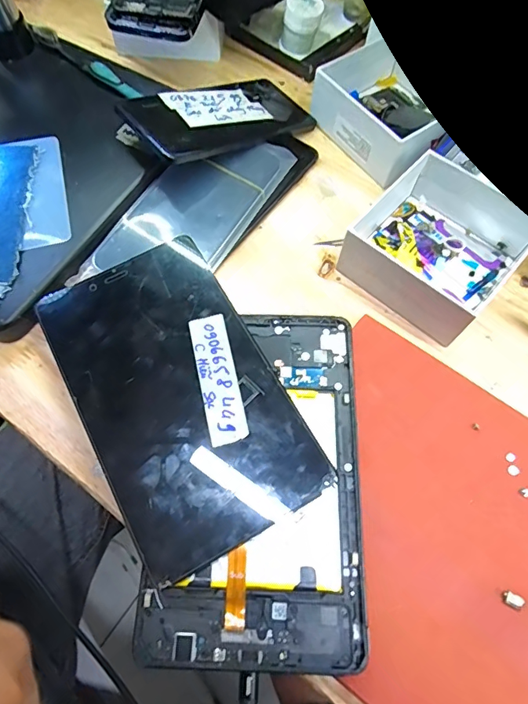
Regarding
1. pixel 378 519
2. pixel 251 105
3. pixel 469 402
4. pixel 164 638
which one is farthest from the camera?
pixel 251 105

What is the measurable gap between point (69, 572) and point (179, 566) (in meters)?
0.26

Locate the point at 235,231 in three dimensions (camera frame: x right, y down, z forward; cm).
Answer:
(-2.2, -9.1, 33.9)

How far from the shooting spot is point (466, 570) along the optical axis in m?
0.25

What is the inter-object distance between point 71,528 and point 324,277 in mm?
338

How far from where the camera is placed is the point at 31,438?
28.6cm

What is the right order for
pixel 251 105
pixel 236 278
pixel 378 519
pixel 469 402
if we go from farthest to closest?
pixel 251 105
pixel 236 278
pixel 469 402
pixel 378 519

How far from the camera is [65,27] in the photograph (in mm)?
442

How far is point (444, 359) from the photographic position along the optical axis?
12.36 inches

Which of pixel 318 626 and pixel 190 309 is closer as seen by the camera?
pixel 318 626

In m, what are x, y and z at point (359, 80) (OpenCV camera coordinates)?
(0.084, -0.240, 0.403)

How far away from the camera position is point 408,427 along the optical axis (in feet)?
0.94

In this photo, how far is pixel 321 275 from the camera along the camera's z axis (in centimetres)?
34.2

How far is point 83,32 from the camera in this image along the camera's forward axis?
0.45 meters

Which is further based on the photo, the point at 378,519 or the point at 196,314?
the point at 196,314

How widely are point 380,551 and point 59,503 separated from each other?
0.31m

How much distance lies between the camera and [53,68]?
15.63 inches

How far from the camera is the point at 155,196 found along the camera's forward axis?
35.0 centimetres

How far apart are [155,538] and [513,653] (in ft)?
0.67

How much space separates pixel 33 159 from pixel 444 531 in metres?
0.39

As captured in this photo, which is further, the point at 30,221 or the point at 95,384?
the point at 30,221

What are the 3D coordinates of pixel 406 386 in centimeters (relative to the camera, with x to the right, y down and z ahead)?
(9.6, 2.3, 29.9)

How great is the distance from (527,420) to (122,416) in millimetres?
263
